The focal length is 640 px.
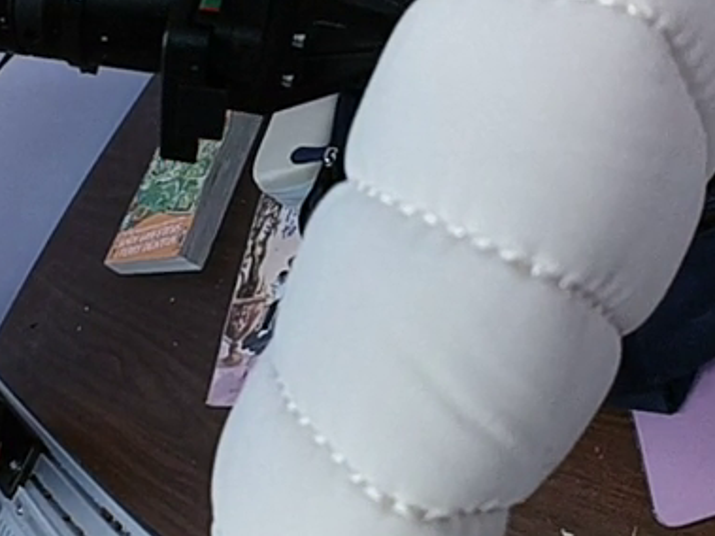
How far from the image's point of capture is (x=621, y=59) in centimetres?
7.6

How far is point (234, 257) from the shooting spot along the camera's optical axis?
0.52 m

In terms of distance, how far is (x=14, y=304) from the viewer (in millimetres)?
730

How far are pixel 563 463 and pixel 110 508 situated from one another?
347mm

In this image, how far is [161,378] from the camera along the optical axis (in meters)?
0.50

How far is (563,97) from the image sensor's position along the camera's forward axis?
0.08 m

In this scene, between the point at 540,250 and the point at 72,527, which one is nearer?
the point at 540,250

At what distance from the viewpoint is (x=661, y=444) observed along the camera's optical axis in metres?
0.27

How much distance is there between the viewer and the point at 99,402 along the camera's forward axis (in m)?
0.53

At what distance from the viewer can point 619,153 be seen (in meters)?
0.08

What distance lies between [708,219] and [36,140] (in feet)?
2.66

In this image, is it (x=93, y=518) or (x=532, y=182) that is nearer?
(x=532, y=182)

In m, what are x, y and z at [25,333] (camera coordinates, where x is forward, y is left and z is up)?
(0.676, 0.386, -0.080)

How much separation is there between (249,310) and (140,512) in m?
0.17

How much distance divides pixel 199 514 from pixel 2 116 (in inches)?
24.14

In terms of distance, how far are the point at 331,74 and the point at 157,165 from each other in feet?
1.56

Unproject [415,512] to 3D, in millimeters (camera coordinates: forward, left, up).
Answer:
(74, -7, -30)

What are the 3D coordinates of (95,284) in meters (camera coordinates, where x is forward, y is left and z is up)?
(0.632, 0.273, -0.019)

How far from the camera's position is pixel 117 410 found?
50.9 cm

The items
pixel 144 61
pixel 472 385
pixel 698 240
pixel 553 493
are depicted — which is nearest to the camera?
pixel 472 385

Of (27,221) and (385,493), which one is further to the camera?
(27,221)

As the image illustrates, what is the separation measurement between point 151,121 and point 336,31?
622mm

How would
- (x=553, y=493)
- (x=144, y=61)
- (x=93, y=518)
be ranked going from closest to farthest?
1. (x=144, y=61)
2. (x=553, y=493)
3. (x=93, y=518)
